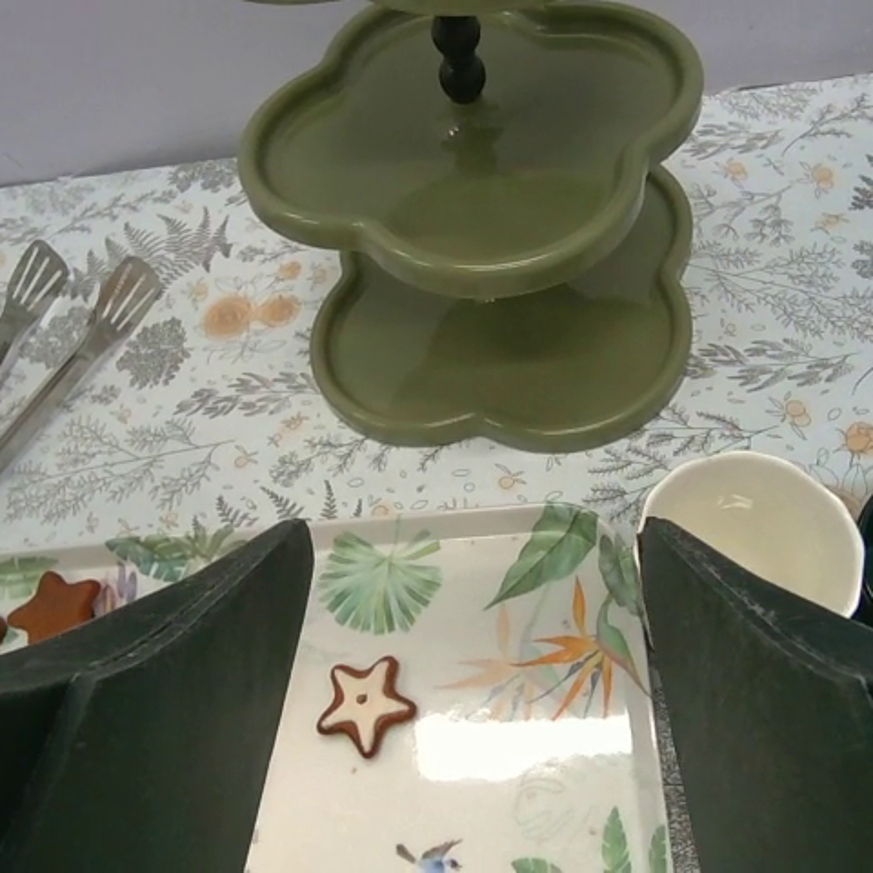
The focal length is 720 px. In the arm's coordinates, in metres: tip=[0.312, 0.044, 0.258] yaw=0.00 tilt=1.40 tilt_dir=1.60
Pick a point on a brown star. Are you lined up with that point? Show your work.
Brown star: pixel (57, 608)
Going straight down, the gripper lands at: (568, 722)
Offset right in the picture ≈ -0.291 m
Offset up in the picture ≈ 0.066 m
Picture right, in the arm's axes = (cos(yaw), sin(yaw)) = (cos(0.00), sin(0.00)) = (1.000, 0.000)
Picture up, in the arm's axes = (-sin(yaw), cos(yaw)) = (0.000, 1.000)
Move = offset right × picture right + offset up × picture up = -0.291 × (1.000, 0.000) + 0.066 × (0.000, 1.000) = (-0.291, 0.066) m
Target = tip + move = (0.312, 0.044) + (-0.291, 0.066) = (0.021, 0.110) m
Length of the move = √((-0.291)² + 0.066²) = 0.298 m
Lined up (within 0.02 m)? 0.298 ≥ 0.02, so no
